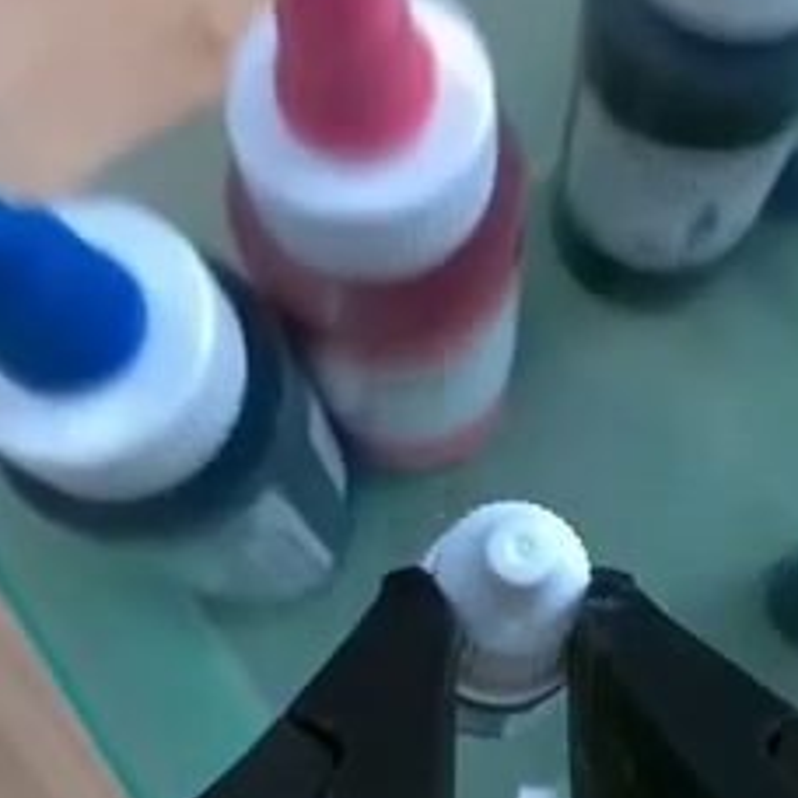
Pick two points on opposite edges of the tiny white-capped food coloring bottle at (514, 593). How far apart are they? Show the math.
Physical size ≈ 1.8 cm
Opposite edges: (490, 506), (544, 698)
Size in the image = √((544 - 490)² + (698 - 506)²) = 199 px
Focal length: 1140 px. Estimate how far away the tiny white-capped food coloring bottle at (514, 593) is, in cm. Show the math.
Distance = focal length · physical size / size in the image = 1140 · 1.8 / 199 = 10.3 cm
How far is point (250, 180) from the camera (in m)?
0.113
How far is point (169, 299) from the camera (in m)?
0.107
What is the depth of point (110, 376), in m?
0.105
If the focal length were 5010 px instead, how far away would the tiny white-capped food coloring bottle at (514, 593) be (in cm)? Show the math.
Distance = focal length · physical size / size in the image = 5010 · 1.8 / 199 = 45.3 cm
